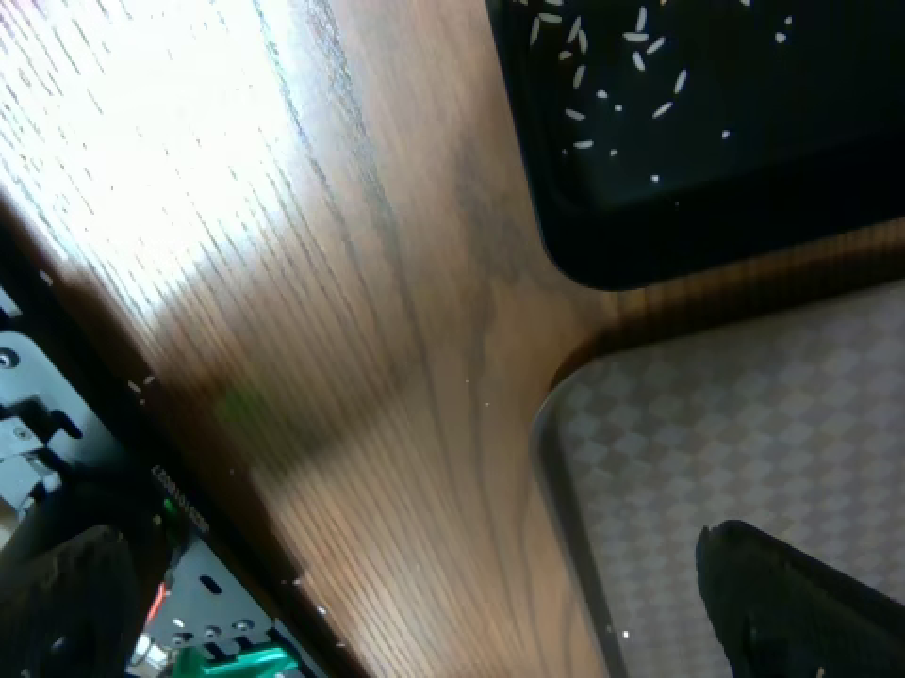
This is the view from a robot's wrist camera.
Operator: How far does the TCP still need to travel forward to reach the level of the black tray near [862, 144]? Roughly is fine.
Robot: Roughly 5 inches ahead of the tips.
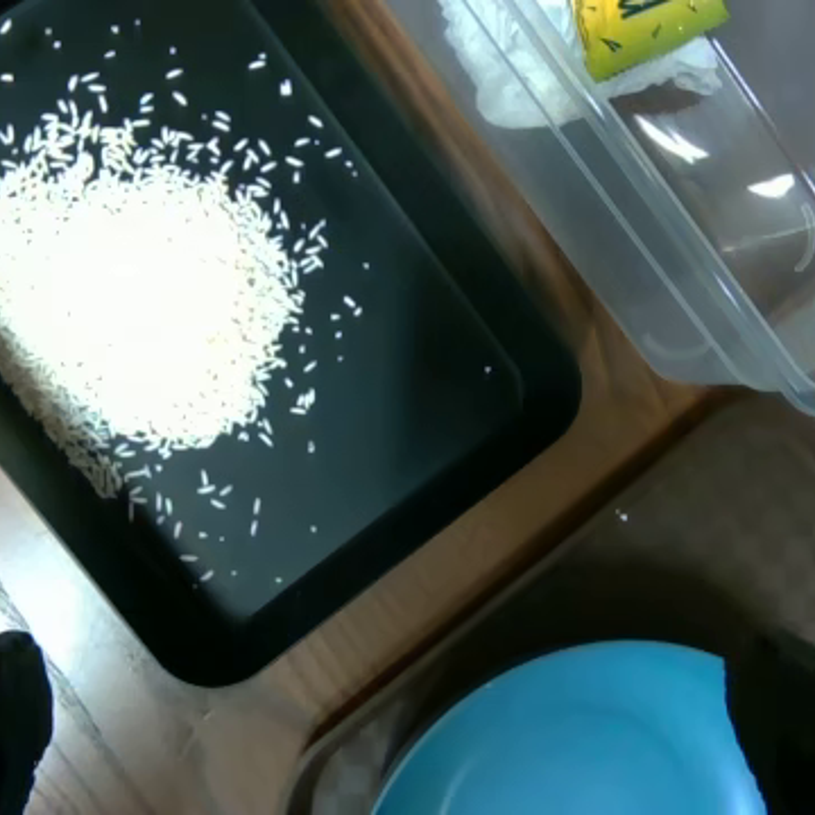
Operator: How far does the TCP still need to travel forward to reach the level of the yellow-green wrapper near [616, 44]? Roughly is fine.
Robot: Roughly 9 inches ahead of the tips.
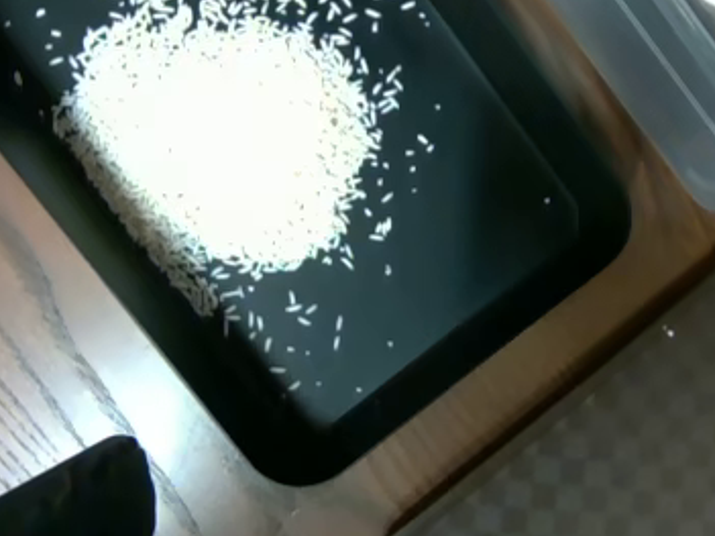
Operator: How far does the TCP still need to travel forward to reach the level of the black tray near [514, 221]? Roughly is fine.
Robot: Roughly 8 inches ahead of the tips.
